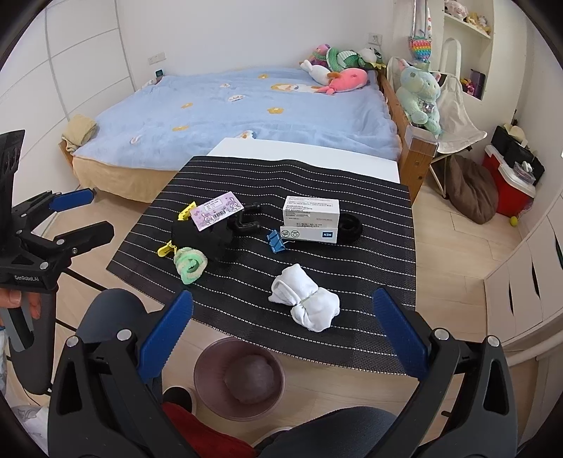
depth to the striped mat at (x=369, y=274) - 0.235 m
depth to the white wad at (x=306, y=297) - 0.196 m
depth to the surface at (x=187, y=63) - 1.337 m
depth to the bin at (x=239, y=378) - 0.520 m
depth to the bench at (x=317, y=155) - 0.402 m
depth to the surface at (x=158, y=76) - 1.431 m
the surface at (x=328, y=352) camera depth - 0.185 m
